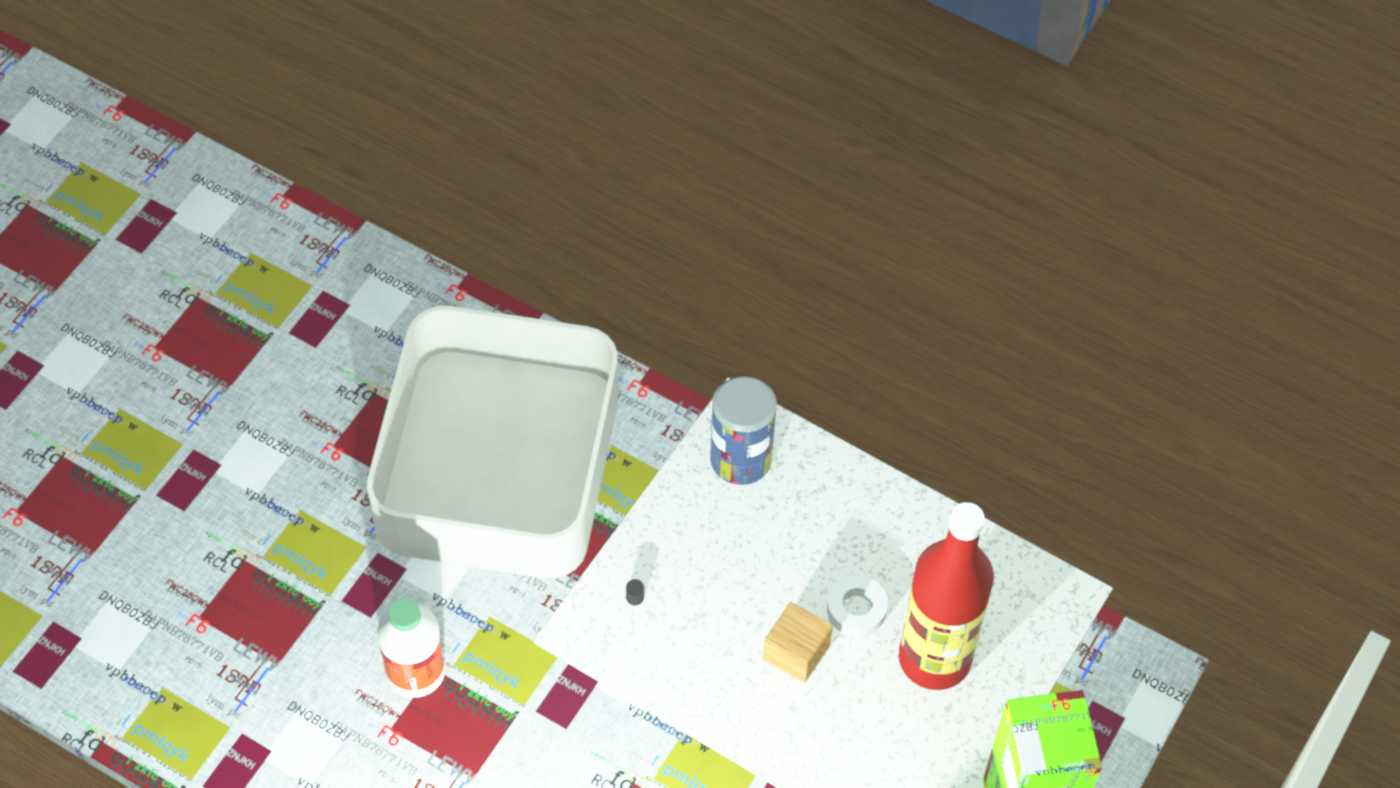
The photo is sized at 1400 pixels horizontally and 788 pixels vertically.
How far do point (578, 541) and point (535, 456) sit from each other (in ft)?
0.475

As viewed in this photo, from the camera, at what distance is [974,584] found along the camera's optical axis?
92.69 inches

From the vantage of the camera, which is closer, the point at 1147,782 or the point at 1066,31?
the point at 1147,782

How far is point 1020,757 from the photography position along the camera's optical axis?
227.7 centimetres

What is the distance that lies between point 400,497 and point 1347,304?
179.4 centimetres

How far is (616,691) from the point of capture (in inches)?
99.22

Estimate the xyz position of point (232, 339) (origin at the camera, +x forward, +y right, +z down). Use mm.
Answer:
(2728, -512, -60)

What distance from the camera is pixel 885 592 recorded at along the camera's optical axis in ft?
8.472

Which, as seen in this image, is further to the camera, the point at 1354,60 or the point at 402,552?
the point at 1354,60

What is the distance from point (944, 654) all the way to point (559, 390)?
0.531 metres

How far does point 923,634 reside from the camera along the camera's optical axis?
2433 mm

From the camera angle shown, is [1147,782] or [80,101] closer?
[80,101]

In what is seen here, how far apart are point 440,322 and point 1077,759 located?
84.3 centimetres

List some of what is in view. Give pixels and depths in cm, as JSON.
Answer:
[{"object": "cap", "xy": [635, 592], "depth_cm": 255.1}, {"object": "bin", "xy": [495, 442], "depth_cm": 266.4}]

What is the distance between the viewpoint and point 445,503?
262.5cm

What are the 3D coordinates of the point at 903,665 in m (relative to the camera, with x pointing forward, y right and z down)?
(2.527, 0.206, 0.275)

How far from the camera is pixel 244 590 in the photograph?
257.2cm

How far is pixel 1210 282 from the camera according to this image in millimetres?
3845
